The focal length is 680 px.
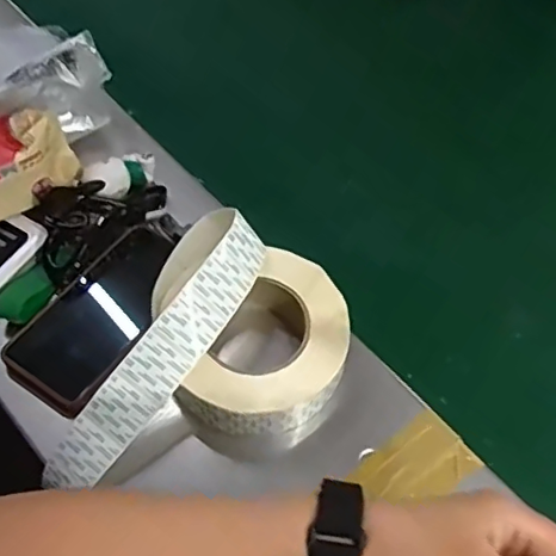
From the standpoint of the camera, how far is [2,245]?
1.919 ft

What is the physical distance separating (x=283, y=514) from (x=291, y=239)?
60.9cm

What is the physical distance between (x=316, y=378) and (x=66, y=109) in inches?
13.24

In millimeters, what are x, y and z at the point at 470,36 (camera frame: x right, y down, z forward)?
(229, -281, 853)

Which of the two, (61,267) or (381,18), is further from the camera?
(381,18)

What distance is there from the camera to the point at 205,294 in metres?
0.484

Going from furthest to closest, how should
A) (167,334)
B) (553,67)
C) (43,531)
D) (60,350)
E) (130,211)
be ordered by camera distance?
(553,67), (130,211), (60,350), (167,334), (43,531)

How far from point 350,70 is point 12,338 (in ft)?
1.865

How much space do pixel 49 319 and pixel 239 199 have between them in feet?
1.486

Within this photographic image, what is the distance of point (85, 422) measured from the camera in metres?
0.468

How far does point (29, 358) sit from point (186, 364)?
0.436 ft

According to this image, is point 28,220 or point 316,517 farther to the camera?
point 28,220

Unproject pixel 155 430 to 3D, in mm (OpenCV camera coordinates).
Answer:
(-91, 115, 503)

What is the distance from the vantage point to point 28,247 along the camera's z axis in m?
0.566

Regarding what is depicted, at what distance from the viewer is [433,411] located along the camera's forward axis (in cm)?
50.9

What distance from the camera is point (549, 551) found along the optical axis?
1.041 feet

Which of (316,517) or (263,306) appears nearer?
(316,517)

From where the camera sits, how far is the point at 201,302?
483 millimetres

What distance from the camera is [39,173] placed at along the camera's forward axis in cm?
57.5

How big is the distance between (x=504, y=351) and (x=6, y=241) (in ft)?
1.382

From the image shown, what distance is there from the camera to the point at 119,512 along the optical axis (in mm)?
323

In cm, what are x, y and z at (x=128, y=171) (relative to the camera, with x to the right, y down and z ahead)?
(-12.8, -8.8, 60.9)

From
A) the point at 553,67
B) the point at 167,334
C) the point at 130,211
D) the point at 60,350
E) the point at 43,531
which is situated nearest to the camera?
the point at 43,531
